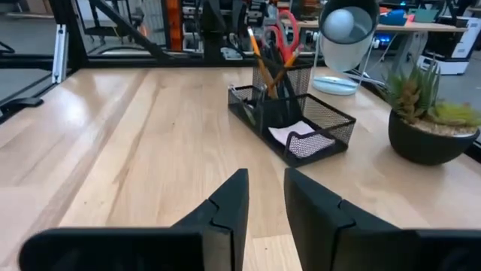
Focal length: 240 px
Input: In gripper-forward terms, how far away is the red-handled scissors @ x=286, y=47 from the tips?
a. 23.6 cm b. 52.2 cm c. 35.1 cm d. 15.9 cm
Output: c
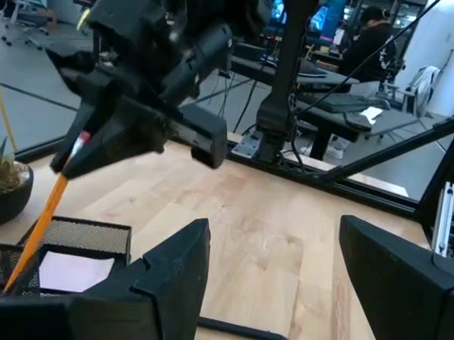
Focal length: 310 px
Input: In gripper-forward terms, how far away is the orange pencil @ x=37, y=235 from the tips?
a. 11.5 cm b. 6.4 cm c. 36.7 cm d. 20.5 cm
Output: a
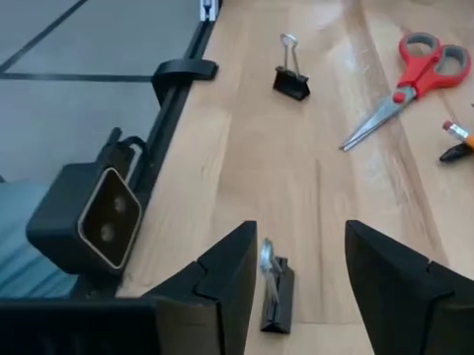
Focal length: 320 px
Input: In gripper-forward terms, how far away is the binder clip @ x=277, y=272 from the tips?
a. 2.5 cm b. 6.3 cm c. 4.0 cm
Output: c
